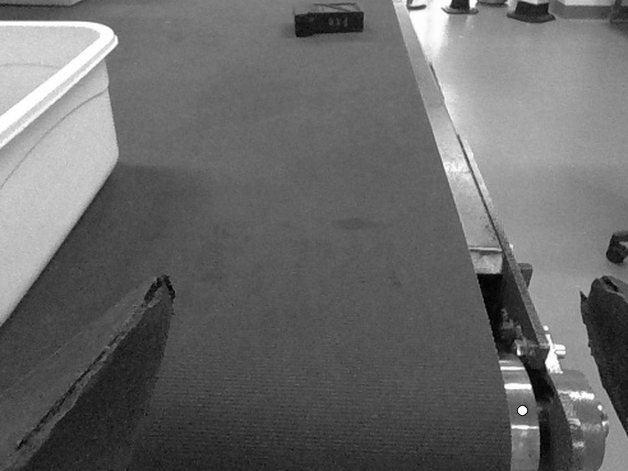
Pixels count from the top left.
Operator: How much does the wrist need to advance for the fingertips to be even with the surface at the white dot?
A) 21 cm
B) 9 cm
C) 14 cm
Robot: C
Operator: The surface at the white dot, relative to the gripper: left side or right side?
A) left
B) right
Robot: B
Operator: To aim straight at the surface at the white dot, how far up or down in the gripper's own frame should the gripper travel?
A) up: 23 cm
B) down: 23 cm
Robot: B
